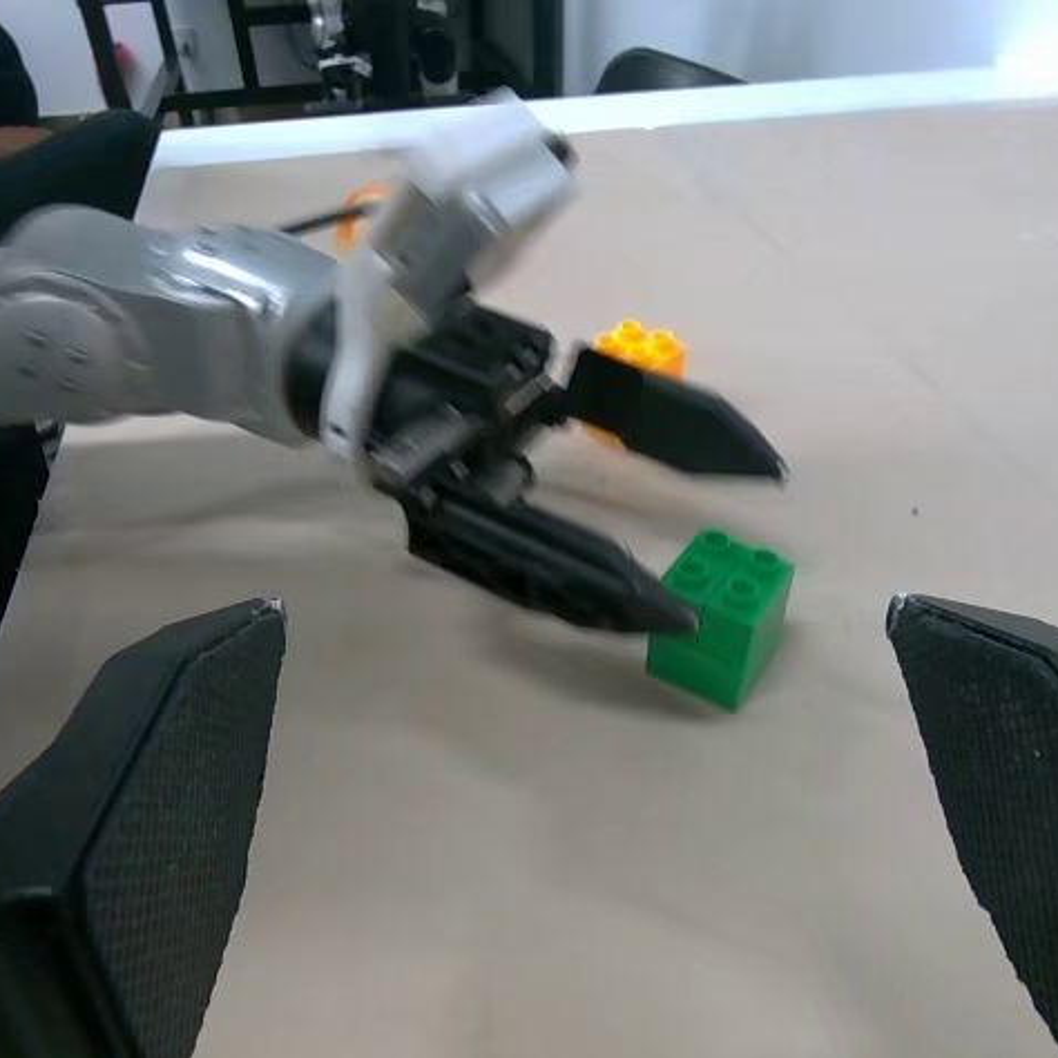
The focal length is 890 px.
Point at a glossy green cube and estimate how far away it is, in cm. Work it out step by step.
Pixel: (735, 581)
Edges: (686, 688), (749, 545)
Size in pixels = √((749 - 686)² + (688 - 545)²) = 156 px
Physical size ≈ 4.6 cm
Depth = focal length · physical size / size in pixels = 890 · 4.6 / 156 = 26.2 cm
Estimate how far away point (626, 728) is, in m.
0.25
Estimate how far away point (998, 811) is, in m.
0.08
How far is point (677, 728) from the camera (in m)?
0.25
